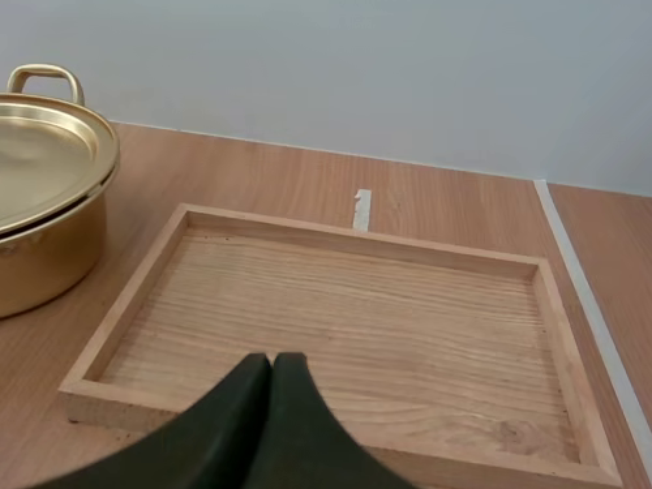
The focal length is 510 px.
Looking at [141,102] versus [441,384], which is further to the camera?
[141,102]

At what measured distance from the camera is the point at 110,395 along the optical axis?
0.24m

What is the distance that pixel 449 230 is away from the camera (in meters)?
0.40

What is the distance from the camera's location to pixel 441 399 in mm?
269

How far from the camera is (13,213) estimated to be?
0.858 feet

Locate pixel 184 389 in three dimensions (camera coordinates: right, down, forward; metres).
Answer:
(-0.072, 0.074, 0.260)

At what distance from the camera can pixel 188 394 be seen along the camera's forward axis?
0.26 m

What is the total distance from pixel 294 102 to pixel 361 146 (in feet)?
0.25

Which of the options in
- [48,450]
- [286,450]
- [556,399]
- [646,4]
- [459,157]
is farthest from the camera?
[459,157]

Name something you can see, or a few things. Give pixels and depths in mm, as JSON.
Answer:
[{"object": "wooden tray", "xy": [356, 311], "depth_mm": 314}]

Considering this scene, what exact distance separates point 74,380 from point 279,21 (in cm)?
31.7

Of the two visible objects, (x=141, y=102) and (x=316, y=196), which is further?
(x=141, y=102)

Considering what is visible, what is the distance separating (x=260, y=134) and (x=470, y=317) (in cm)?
27.4

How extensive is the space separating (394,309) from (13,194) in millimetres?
226

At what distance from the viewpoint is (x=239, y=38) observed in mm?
431

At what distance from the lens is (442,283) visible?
339 millimetres

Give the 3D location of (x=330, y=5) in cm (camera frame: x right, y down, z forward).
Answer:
(0.4, -19.3, 40.5)

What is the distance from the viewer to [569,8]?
383mm
